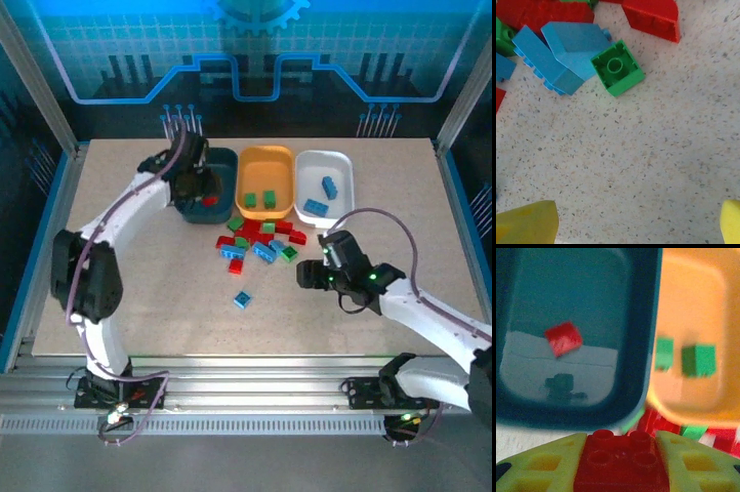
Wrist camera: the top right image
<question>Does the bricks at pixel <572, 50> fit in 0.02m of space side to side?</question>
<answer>No</answer>
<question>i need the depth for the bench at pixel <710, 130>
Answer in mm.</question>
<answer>179mm</answer>
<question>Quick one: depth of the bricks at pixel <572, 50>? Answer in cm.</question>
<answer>17.1cm</answer>
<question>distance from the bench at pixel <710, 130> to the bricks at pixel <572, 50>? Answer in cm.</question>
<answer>12.1cm</answer>
